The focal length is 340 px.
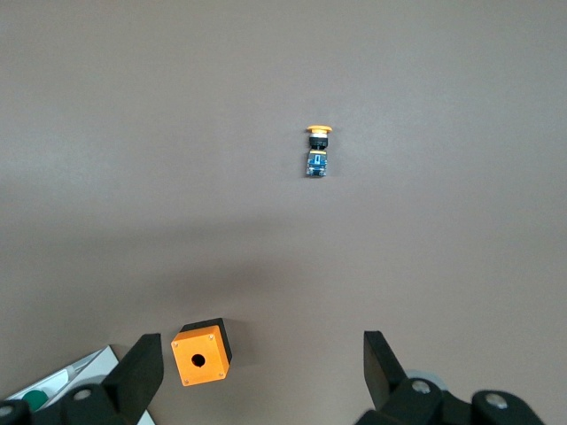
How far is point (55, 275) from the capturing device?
0.602 metres

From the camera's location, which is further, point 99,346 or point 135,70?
point 99,346

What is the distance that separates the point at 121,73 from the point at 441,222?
579 mm

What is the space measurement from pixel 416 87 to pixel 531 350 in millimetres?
489

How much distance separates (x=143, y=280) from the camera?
0.597 m

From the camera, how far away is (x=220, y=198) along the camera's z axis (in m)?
0.574

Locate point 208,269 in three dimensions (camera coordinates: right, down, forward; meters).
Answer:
(-0.133, 0.096, 0.590)

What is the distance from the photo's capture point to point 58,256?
59.7 centimetres

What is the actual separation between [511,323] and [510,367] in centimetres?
8.1

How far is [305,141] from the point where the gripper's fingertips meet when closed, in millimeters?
435

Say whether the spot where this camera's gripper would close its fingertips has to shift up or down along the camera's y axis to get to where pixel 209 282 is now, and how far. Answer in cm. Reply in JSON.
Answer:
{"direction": "down", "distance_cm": 6.0}

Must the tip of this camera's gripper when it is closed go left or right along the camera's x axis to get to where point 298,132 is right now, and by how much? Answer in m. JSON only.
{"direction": "right", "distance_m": 0.031}

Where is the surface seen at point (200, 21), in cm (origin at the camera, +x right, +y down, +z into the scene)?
(-13.5, -30.6, 54.0)

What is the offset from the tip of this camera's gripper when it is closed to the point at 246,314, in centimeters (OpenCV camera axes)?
(-5.7, 11.6, 43.4)

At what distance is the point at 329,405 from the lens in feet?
2.011

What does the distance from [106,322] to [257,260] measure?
296 mm

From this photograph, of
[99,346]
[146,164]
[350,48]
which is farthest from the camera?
[99,346]

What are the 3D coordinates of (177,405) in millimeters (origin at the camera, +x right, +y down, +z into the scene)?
(-198, 353, 624)

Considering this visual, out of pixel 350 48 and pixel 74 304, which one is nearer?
pixel 350 48

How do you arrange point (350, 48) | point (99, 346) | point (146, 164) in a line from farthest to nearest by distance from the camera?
point (99, 346)
point (146, 164)
point (350, 48)

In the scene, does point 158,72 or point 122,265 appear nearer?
point 158,72

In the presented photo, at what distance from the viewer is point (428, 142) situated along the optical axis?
1.807 ft

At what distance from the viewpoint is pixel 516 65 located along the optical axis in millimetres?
531

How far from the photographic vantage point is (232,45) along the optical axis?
1.781ft

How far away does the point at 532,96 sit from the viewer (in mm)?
536

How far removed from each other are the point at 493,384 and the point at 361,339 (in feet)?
0.809

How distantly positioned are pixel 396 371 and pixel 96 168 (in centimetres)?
59.7
